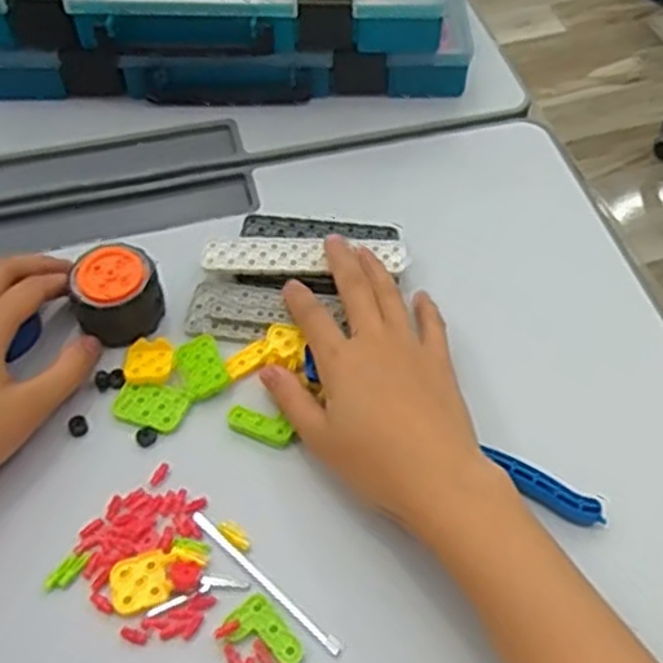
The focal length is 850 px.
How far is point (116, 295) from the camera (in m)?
0.47
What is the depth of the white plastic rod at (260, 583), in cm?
40.5
